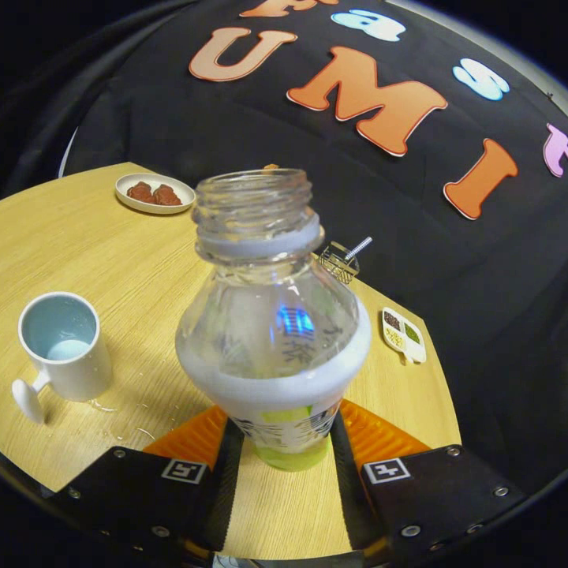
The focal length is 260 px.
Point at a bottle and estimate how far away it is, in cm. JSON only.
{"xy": [272, 332], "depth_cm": 6.9}
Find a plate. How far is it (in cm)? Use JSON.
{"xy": [164, 210], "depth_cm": 49.9}
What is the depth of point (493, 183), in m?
0.47
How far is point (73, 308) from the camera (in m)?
0.20
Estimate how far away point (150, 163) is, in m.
0.66
